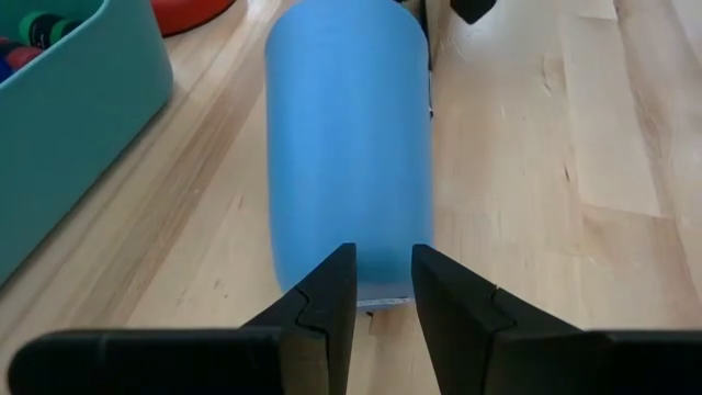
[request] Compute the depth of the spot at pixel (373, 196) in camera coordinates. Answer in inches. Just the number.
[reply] 4.8
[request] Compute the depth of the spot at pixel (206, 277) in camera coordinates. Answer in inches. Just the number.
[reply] 6.8
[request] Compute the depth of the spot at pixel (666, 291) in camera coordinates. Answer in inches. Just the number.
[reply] 6.4
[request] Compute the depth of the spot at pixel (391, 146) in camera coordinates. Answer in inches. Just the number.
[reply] 5.0
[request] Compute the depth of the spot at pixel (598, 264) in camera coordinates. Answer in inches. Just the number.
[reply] 6.8
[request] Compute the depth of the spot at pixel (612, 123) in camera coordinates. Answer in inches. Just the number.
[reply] 8.8
